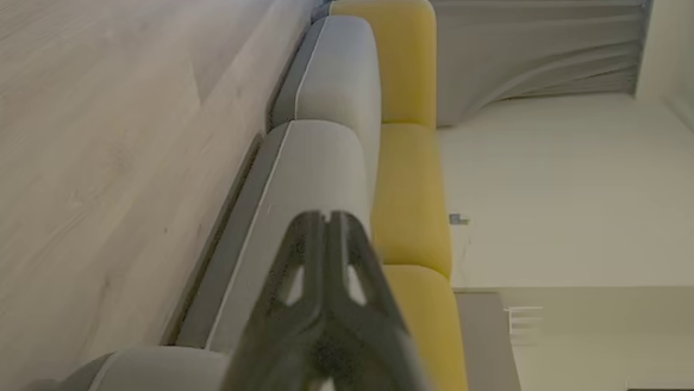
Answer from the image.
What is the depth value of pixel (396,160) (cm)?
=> 279.1
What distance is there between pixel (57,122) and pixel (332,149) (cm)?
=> 99.9
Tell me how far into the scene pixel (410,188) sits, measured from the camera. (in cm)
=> 258.0
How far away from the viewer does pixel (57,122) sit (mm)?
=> 831
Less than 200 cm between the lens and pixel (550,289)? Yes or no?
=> No
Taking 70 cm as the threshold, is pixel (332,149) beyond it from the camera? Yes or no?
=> Yes
